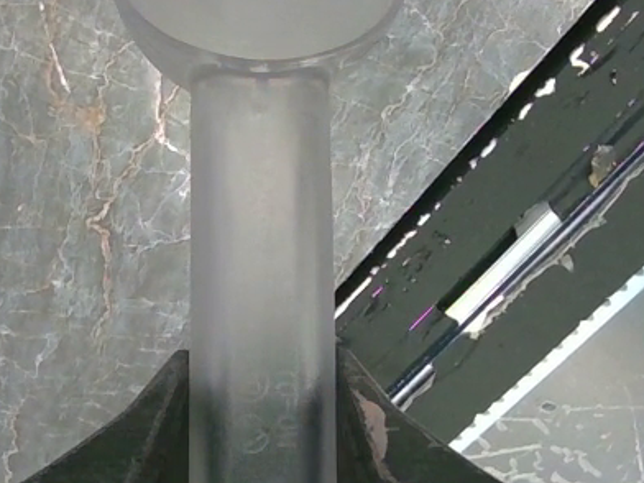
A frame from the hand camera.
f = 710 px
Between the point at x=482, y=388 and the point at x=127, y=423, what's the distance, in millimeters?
311 millimeters
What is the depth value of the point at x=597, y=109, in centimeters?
31.3 centimeters
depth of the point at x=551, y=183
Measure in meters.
0.328 meters
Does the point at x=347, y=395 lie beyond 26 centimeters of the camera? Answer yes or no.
no
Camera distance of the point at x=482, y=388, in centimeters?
38.3 centimeters
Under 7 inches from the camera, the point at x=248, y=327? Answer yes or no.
yes
